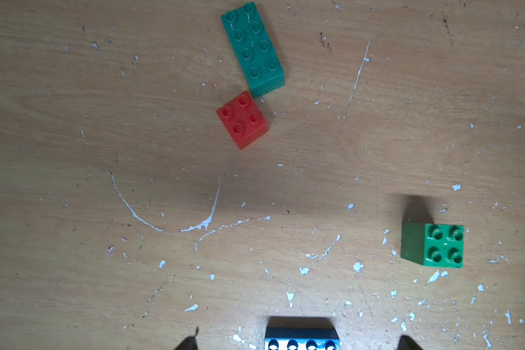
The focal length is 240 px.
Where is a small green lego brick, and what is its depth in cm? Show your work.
Location: (251, 42)
Endpoints: (237, 56), (271, 42)
Size in the image = √((271 − 237)² + (56 − 42)²) = 37 px
Physical size ≈ 3.1 cm
Distance = focal length × physical size ÷ size in the image = 240 × 3.1 ÷ 37 = 20.1 cm
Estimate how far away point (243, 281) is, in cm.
22.1
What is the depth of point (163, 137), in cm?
21.8
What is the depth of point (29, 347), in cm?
21.5
